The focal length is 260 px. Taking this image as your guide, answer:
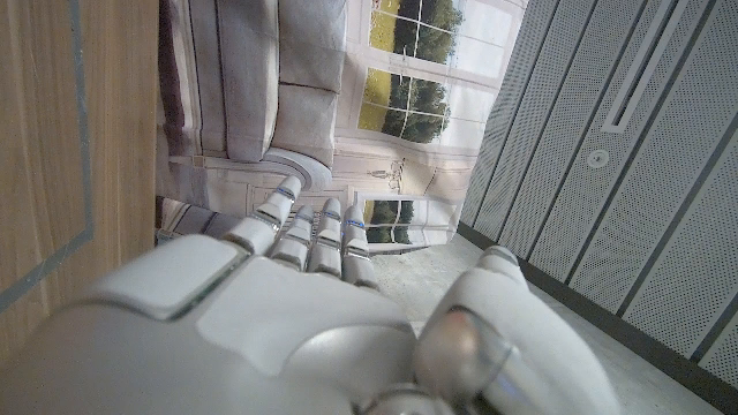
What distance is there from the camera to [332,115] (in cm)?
70.5

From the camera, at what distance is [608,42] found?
3.669 feet

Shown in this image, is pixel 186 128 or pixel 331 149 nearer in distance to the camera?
pixel 186 128

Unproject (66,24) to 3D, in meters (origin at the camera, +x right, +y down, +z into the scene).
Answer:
(-0.328, -0.190, 0.276)

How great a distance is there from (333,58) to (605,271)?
130.7 centimetres

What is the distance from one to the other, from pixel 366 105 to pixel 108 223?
0.578 metres

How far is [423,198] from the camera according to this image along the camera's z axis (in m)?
0.906

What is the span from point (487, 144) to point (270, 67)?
1.396 m

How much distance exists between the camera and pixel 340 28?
59.1 cm

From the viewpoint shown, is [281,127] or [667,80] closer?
[281,127]

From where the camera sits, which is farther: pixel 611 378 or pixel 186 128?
pixel 611 378

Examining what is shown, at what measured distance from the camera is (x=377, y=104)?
2.278 ft

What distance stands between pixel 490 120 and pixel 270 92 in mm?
1404

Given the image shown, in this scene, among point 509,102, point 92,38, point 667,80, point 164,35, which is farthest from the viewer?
point 509,102

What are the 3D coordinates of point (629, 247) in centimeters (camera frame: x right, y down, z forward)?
(103.0, 11.5, 102.4)

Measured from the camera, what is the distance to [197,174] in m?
0.626

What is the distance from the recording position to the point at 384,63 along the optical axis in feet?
2.147

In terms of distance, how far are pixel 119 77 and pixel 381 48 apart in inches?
20.35

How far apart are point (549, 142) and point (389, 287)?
3.583 ft

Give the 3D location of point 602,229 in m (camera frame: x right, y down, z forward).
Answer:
(0.997, 0.055, 1.105)

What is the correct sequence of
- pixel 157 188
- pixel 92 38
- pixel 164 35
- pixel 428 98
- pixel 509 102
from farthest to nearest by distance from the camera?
1. pixel 509 102
2. pixel 428 98
3. pixel 157 188
4. pixel 164 35
5. pixel 92 38

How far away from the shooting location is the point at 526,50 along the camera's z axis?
4.628ft

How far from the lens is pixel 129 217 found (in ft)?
1.603
